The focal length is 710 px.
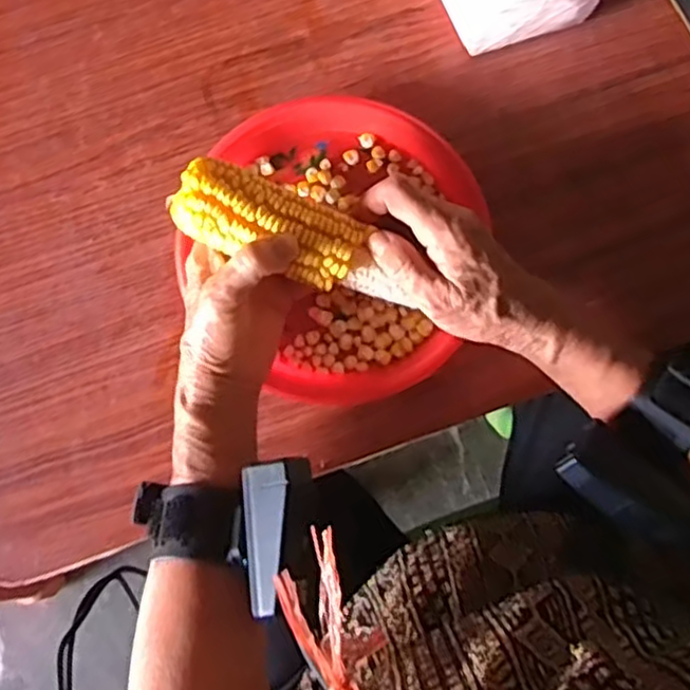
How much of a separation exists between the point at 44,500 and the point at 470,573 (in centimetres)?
26.2

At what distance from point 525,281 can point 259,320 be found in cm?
16.0

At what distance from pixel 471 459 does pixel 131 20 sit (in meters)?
0.67

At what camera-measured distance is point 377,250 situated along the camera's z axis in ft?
1.39

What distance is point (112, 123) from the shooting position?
0.50 metres

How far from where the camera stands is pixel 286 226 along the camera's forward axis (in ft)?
1.33

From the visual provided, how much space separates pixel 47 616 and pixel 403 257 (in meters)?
0.70

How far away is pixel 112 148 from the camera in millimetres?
497

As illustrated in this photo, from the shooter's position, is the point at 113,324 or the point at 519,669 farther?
the point at 113,324

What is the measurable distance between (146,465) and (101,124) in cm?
24.5

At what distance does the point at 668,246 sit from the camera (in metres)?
0.51

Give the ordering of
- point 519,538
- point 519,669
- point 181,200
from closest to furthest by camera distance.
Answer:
point 519,669 < point 181,200 < point 519,538

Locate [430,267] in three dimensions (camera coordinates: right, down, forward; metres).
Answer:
(0.047, -0.047, 0.414)

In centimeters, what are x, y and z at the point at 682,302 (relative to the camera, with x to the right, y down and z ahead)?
(22.1, -3.5, 50.5)

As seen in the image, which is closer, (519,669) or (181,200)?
(519,669)

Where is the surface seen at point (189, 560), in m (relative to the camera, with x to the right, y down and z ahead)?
(-0.081, 0.104, 0.390)

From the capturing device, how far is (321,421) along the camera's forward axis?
0.48 metres

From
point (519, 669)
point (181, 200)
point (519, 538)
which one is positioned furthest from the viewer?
point (519, 538)

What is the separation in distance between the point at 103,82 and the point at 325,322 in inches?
9.86

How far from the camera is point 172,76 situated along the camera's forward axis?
0.50 metres

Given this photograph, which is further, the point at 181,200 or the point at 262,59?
the point at 262,59

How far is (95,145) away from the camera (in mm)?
496

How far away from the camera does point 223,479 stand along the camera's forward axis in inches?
15.91
